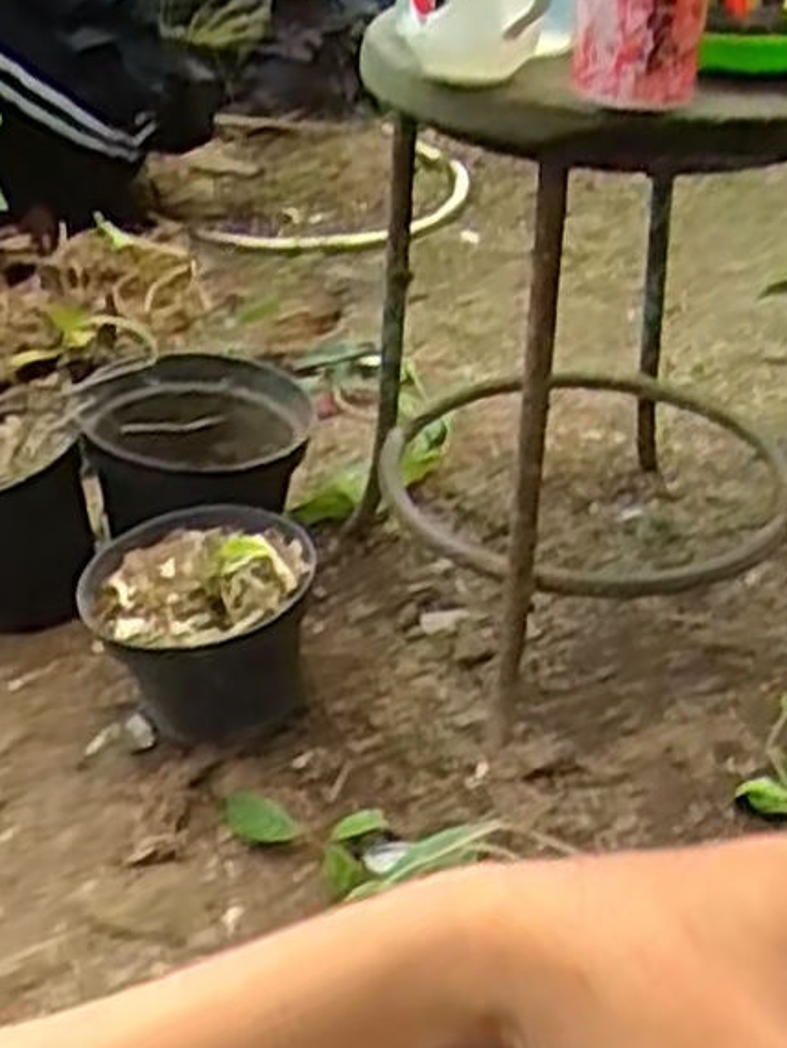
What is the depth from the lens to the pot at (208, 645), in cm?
90.4
